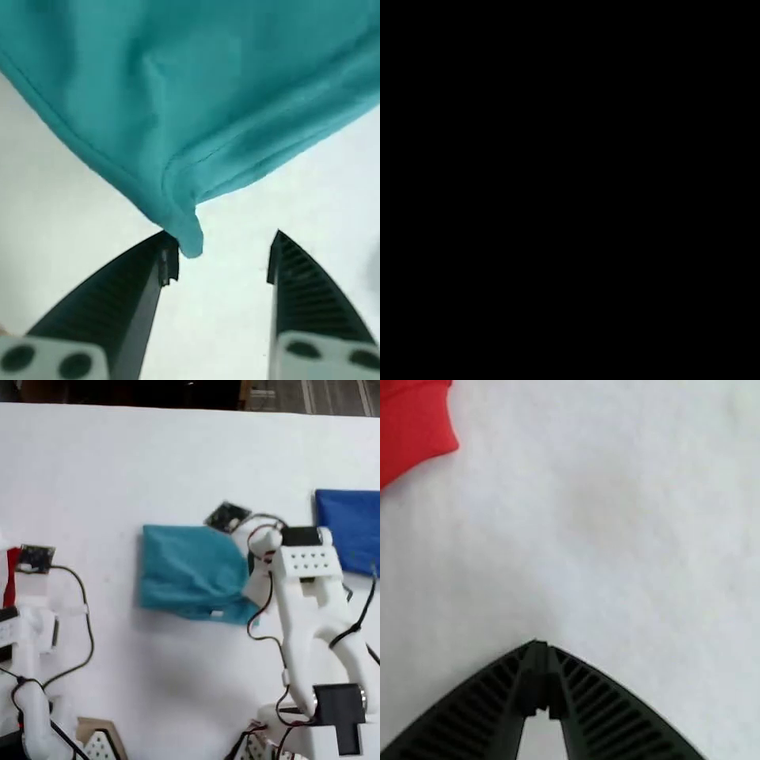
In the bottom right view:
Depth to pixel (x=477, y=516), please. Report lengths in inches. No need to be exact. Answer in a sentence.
The range from the camera to pixel (x=477, y=516) is 5 in.
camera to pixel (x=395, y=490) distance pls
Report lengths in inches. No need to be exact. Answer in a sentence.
The distance from the camera to pixel (x=395, y=490) comes out to 5 in.
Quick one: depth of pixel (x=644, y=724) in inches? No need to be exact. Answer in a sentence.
The camera sees pixel (x=644, y=724) at a depth of 4 in.
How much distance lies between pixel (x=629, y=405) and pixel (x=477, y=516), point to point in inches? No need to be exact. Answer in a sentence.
The actual distance between pixel (x=629, y=405) and pixel (x=477, y=516) is close to 2 in.
